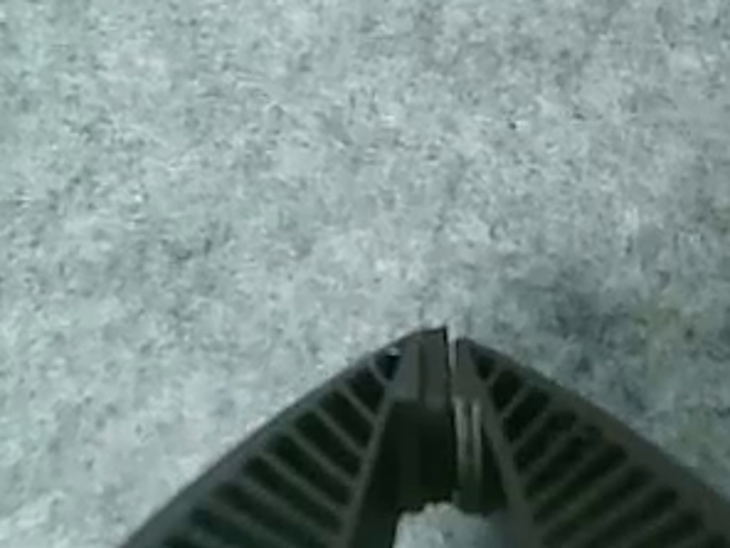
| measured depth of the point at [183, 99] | 19 centimeters. |
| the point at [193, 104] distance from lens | 19 centimeters. |
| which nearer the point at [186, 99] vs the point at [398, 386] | The point at [398, 386]. |
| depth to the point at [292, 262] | 18 centimeters. |
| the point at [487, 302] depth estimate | 17 centimeters. |
